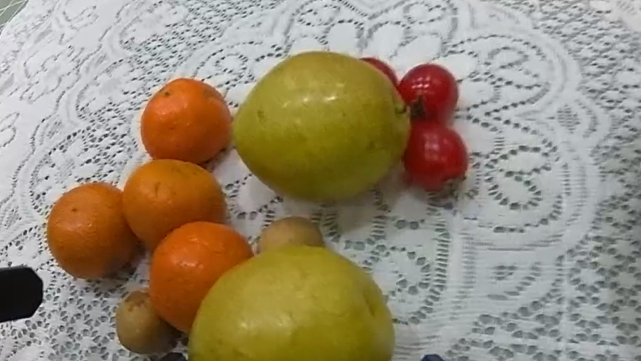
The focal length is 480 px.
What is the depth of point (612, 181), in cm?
18.2
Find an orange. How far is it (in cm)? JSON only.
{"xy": [194, 255], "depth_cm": 16.8}
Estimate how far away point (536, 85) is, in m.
0.22
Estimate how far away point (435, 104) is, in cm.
19.8
